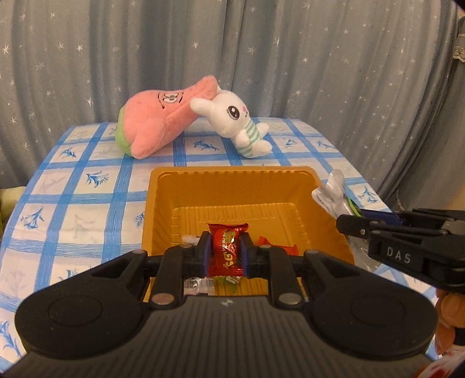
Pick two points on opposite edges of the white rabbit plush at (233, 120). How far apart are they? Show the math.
True size ≈ 15.9 cm
Opposite edges: (211, 100), (269, 152)
Apparent size = √((269 − 211)² + (152 − 100)²) = 78 px
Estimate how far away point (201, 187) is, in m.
0.337
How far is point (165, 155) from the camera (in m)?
0.459
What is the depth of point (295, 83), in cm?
67.8
